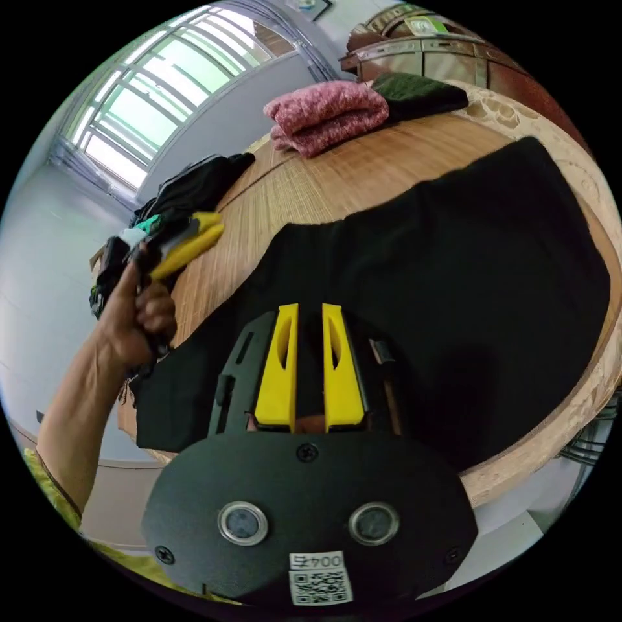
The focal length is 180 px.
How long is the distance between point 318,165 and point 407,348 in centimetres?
45.4

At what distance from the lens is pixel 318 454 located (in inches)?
1.74

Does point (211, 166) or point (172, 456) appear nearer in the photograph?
point (172, 456)

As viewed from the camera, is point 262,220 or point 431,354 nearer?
point 431,354

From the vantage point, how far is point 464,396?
106mm

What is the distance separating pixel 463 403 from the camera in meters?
0.104

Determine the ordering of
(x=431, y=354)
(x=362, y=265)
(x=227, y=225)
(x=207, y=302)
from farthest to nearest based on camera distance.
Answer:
(x=227, y=225) → (x=207, y=302) → (x=362, y=265) → (x=431, y=354)

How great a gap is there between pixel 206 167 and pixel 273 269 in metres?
0.742

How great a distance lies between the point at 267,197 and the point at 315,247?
0.953ft

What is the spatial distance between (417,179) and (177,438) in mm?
640

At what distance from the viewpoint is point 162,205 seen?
1.765 feet

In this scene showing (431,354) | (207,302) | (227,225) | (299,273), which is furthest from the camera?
(227,225)

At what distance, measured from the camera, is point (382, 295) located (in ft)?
0.570

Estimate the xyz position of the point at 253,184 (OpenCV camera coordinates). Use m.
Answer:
(-0.190, -0.445, 0.503)

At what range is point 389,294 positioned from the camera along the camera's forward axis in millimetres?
170

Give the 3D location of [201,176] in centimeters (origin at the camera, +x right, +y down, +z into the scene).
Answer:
(-45.8, -59.1, 55.1)

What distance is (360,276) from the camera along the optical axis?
191 mm

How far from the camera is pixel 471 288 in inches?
5.02

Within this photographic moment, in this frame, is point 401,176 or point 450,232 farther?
point 401,176

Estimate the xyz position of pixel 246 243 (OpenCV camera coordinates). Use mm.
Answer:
(-137, -157, 365)

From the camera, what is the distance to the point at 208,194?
1.920 feet

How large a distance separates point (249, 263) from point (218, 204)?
53.0 cm

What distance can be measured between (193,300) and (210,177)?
0.579 metres
